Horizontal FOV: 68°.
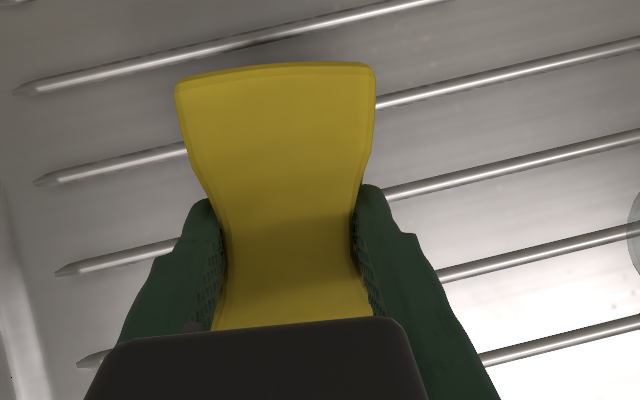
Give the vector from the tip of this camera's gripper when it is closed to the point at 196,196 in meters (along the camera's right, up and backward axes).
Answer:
(-0.049, 0.006, -0.063)

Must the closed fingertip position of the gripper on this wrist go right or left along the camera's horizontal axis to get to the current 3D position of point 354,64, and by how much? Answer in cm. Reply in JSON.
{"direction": "right", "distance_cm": 2.2}

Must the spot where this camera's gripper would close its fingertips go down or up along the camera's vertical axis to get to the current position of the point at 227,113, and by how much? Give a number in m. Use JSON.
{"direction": "up", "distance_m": 0.031}

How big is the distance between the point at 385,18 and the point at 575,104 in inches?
4.08

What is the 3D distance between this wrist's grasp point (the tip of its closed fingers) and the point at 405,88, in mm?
104

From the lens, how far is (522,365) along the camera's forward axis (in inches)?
9.25

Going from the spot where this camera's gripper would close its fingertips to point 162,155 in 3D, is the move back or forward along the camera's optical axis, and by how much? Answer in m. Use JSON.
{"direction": "forward", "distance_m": 0.060}

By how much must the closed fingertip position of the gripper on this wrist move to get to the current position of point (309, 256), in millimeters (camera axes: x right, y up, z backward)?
(8, -13, 21)

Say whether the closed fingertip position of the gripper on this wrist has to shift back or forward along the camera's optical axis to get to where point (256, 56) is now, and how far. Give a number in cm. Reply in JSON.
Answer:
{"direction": "forward", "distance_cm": 6.4}

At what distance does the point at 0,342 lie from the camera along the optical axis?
22.2 centimetres

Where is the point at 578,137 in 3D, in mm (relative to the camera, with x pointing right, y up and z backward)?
(129, 31, -237)

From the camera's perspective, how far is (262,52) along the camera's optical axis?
23.3cm

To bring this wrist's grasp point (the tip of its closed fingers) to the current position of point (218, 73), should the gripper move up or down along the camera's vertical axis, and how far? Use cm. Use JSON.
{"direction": "up", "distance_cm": 4.4}

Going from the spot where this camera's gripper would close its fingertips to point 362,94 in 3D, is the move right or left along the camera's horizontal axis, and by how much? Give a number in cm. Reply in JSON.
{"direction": "right", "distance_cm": 2.4}

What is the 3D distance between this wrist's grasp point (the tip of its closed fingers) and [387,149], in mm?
85

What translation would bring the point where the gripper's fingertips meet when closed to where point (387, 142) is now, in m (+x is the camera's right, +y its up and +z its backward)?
(0.044, 0.033, -0.066)

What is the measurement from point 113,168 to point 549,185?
21.3 centimetres

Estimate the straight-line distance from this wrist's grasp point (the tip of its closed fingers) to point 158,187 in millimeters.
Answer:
93

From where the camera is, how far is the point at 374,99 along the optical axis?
5.93 inches

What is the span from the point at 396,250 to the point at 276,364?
82 mm
